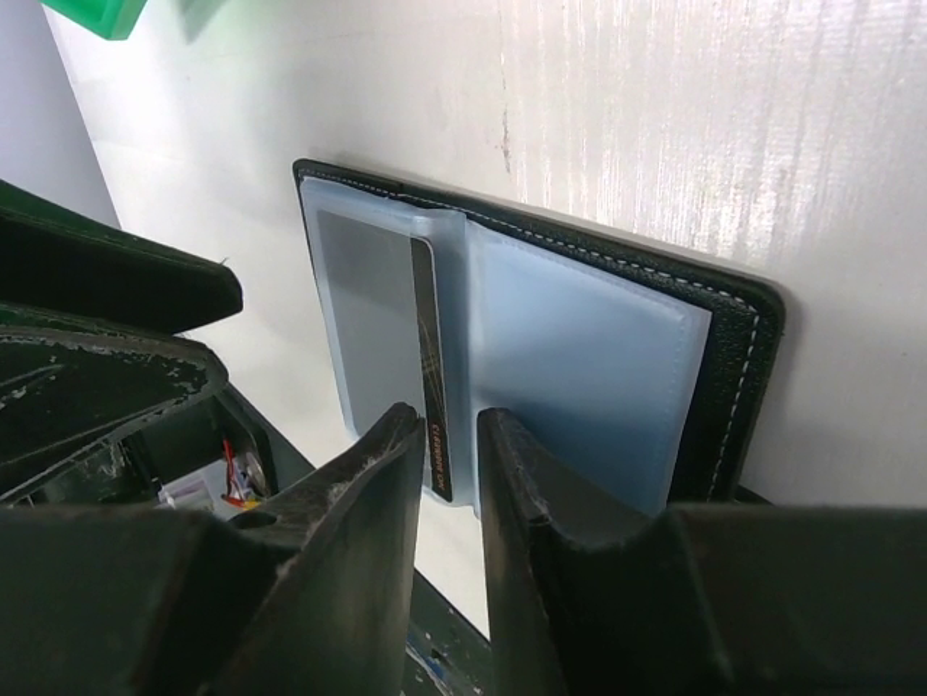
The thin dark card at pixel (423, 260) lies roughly four centimetres from the fingertips.
